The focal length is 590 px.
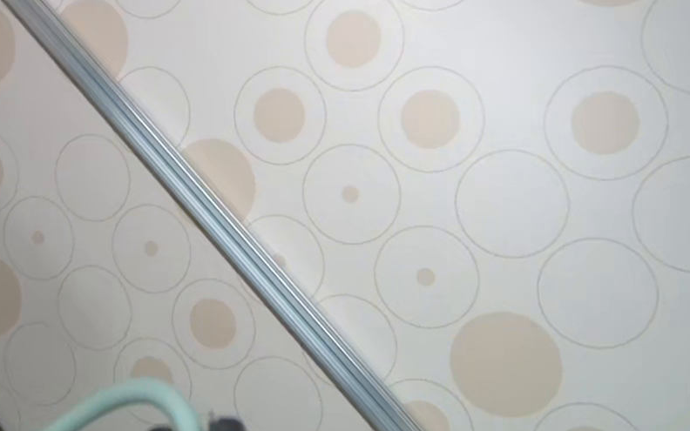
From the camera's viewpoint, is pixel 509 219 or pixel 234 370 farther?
pixel 234 370

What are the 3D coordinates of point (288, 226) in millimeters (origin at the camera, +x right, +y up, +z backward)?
(-67, -10, -684)

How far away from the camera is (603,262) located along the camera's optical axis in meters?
0.678

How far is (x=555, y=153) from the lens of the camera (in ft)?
2.157

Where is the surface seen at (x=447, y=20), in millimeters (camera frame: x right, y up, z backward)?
(101, 192, -632)

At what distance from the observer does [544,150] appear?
2.157 ft

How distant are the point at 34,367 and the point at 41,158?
10.41 inches

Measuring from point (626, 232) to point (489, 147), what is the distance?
145 millimetres

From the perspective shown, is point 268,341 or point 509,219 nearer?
point 509,219

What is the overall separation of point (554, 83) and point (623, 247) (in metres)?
0.164

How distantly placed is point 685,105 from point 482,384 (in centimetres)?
32.4

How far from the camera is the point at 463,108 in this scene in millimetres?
651

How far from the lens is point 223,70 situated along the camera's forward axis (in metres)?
0.649

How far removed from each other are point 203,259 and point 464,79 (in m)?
0.347

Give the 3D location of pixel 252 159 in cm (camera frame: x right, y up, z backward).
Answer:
(-10.8, 6.0, -67.0)

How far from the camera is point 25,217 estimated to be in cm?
69.9

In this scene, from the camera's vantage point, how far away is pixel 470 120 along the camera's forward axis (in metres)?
0.653

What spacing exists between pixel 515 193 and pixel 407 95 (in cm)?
14.1

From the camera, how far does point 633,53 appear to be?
636 mm

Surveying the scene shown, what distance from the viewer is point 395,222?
677mm
